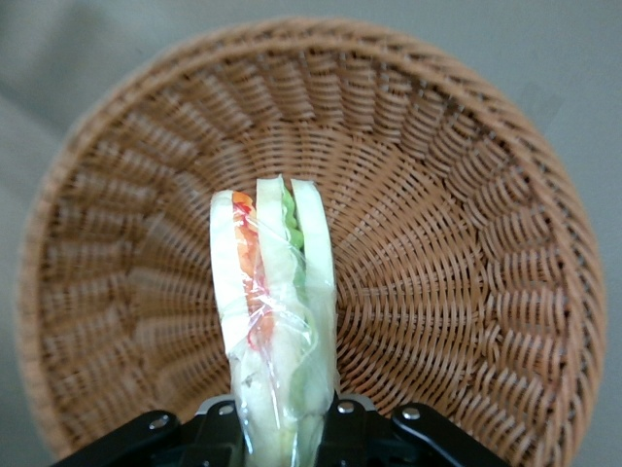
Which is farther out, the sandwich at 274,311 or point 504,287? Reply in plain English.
It would be point 504,287.

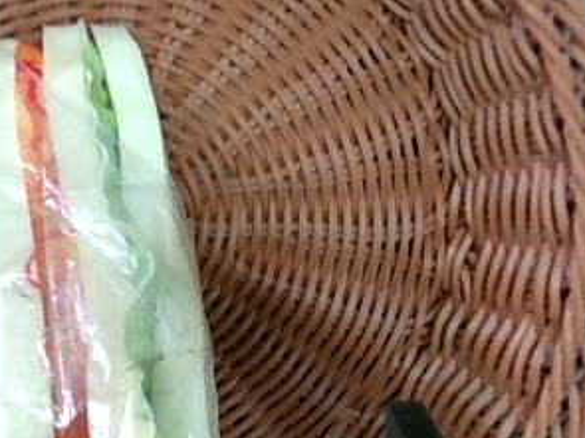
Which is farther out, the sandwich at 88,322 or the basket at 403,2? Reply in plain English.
It would be the basket.

